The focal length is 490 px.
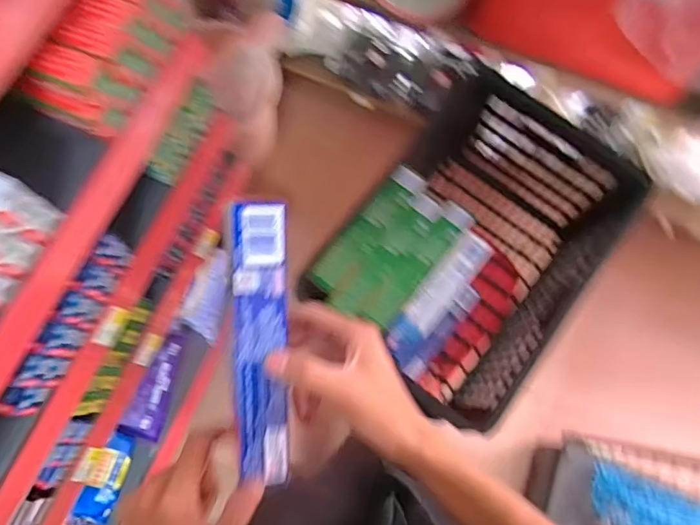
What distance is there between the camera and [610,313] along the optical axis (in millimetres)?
1626

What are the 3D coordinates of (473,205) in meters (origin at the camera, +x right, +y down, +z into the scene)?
(0.255, -0.118, 1.020)

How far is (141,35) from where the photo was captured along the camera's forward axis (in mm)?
587

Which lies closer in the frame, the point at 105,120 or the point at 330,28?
the point at 105,120

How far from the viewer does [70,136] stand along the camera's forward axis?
0.676 m

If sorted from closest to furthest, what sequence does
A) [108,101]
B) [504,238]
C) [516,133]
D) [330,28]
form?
[108,101] < [516,133] < [504,238] < [330,28]

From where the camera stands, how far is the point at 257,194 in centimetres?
157.5

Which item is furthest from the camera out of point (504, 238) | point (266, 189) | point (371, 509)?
point (266, 189)

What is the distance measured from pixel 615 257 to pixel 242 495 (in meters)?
1.550

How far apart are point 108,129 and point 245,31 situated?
23.90 inches

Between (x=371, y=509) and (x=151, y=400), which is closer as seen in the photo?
(x=371, y=509)

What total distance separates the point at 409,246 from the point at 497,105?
1.072 feet

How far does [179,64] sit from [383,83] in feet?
2.894

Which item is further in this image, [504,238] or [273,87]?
[273,87]

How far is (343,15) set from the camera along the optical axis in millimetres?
1384

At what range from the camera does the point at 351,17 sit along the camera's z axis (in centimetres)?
139.4

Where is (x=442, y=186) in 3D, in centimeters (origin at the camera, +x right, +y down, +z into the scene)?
(19.2, -15.9, 102.8)

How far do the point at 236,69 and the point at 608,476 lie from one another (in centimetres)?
126.0

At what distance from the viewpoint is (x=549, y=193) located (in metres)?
0.965

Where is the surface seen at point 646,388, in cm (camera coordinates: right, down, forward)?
(95.3, 40.5, 158.6)

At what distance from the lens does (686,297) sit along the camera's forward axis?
1.497 metres

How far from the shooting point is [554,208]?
99.5 centimetres

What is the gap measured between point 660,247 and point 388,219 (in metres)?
1.130
